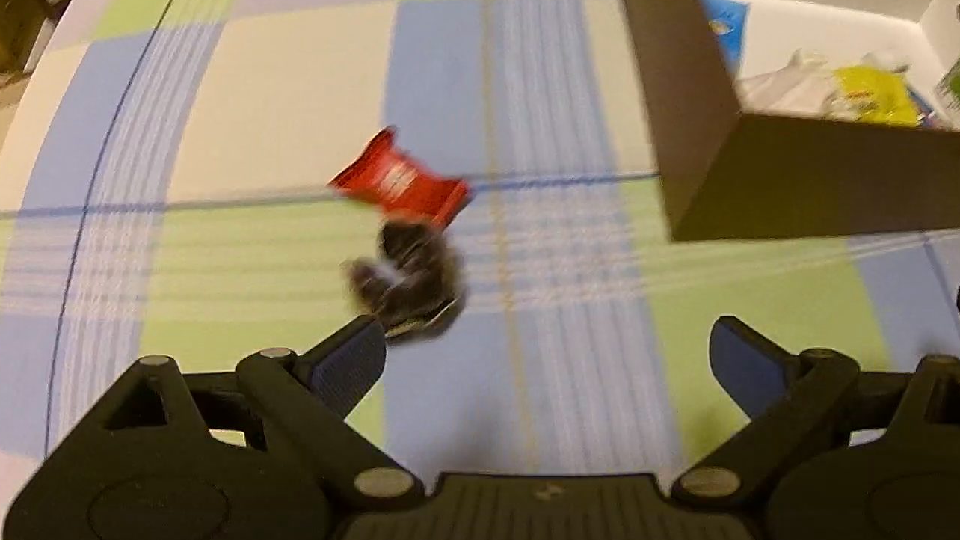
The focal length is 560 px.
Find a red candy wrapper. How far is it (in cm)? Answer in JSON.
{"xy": [382, 177], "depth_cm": 30.0}
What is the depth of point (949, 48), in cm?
43.9
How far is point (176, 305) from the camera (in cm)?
26.4
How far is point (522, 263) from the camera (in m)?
0.306
